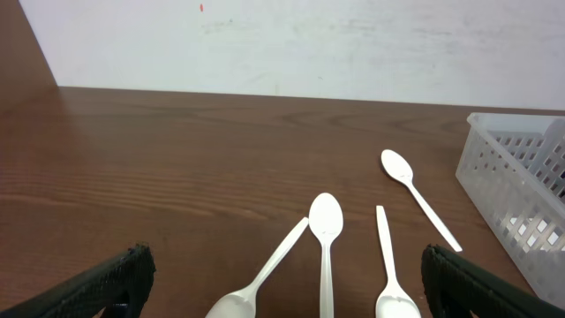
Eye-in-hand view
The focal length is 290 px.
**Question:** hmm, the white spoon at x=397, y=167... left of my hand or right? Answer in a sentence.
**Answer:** With the gripper as reference, the white spoon at x=397, y=167 sits to the right.

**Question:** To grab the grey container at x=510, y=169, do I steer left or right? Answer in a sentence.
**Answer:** Relative to the end effector, the grey container at x=510, y=169 falls on the right.

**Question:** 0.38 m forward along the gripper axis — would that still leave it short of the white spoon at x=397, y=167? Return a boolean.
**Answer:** False

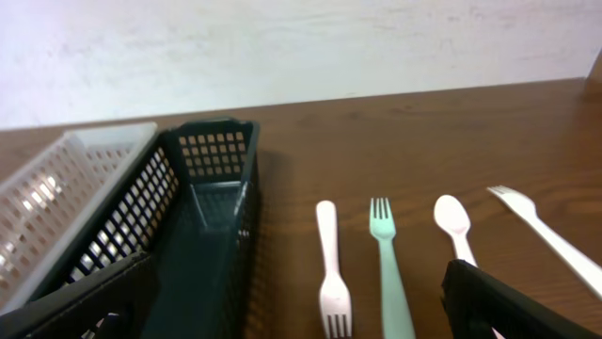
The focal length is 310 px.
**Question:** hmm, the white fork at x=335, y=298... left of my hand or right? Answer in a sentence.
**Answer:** With the gripper as reference, the white fork at x=335, y=298 sits to the right.

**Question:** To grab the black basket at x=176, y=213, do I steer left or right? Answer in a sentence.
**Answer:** Relative to the end effector, the black basket at x=176, y=213 falls on the left.

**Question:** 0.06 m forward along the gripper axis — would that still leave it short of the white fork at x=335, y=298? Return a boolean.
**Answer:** True

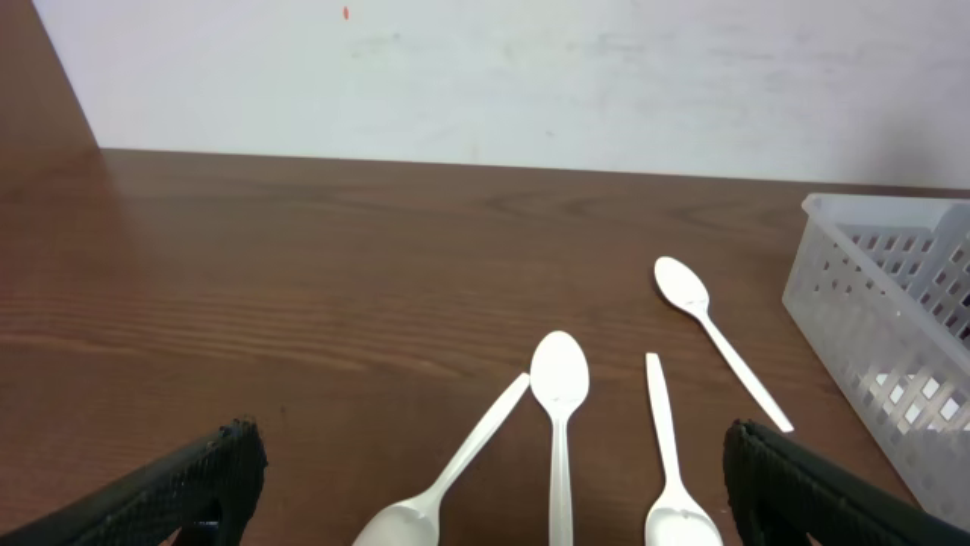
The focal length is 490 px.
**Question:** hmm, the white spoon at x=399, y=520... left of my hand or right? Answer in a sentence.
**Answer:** With the gripper as reference, the white spoon at x=399, y=520 sits to the left.

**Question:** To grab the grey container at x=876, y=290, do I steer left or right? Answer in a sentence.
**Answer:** Relative to the end effector, the grey container at x=876, y=290 falls on the right.

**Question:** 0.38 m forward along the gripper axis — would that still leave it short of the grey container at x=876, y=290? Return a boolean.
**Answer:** False

